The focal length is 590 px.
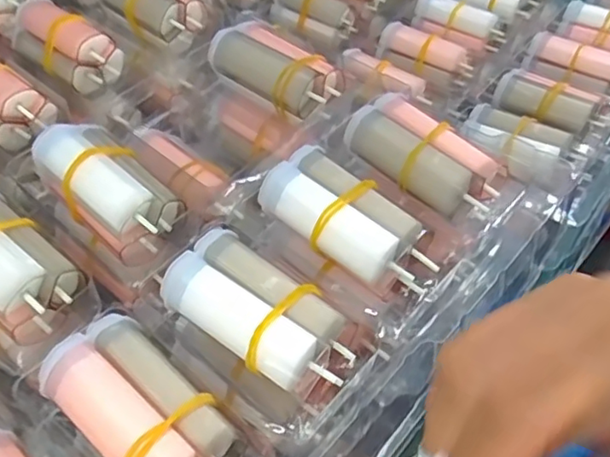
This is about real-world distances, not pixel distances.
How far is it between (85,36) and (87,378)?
0.637 ft

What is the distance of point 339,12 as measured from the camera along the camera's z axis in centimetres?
44.0

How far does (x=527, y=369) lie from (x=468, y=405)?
0.67 inches

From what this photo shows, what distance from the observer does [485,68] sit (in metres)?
0.451

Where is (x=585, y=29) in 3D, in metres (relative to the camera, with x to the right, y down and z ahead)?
(0.206, -0.146, 0.433)

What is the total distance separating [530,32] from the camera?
0.488 meters

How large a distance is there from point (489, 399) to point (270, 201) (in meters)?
0.123

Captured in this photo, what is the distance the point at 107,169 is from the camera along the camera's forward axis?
0.246m

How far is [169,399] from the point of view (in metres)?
0.190

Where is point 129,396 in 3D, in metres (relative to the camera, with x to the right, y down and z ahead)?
(-0.056, 0.053, 0.188)

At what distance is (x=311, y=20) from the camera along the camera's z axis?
17.47 inches

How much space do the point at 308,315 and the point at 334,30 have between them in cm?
29.8

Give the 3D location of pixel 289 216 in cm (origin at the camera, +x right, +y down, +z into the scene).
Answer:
(-0.6, -0.5, 23.6)

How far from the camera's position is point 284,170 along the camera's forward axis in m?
0.238

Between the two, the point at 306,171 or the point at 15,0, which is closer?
the point at 306,171

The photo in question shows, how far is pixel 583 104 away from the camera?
1.205 ft

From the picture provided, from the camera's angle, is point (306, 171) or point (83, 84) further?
point (83, 84)

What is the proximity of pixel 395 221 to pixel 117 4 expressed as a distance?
0.228 m

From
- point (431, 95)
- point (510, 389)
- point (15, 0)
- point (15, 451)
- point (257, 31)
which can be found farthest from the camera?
point (431, 95)

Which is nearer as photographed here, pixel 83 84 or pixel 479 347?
pixel 479 347

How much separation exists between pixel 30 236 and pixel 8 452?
0.276 ft

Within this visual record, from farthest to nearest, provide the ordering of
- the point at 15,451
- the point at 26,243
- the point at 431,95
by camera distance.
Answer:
the point at 431,95, the point at 26,243, the point at 15,451

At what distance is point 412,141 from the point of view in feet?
0.823
